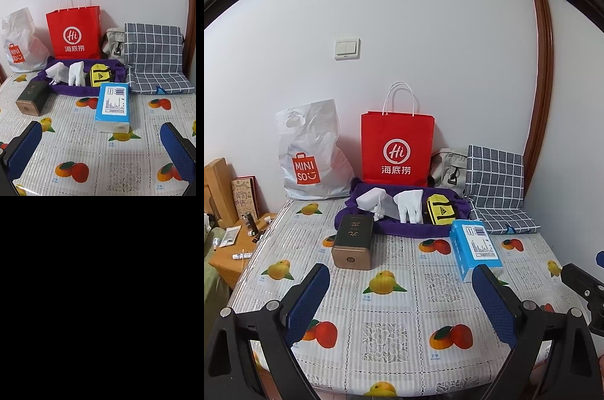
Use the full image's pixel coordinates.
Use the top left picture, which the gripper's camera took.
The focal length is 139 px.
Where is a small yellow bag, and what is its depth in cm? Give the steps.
Pixel: (99, 74)
Edge pixels: (89, 79), (110, 69)
Size in the image = sqrt((110 - 89)^2 + (79 - 69)^2) = 23 px
True size ≈ 9.1 cm
Distance = focal length * true size / size in the image = 139 * 9.1 / 23 = 55.0 cm
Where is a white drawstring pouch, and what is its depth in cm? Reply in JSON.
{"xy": [56, 70], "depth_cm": 56.9}
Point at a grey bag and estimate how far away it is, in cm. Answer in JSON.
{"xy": [114, 44], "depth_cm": 61.9}
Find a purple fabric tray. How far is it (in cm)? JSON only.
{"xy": [76, 90], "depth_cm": 48.9}
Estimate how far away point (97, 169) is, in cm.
28.5
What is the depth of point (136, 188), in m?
0.24
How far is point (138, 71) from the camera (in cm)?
57.5
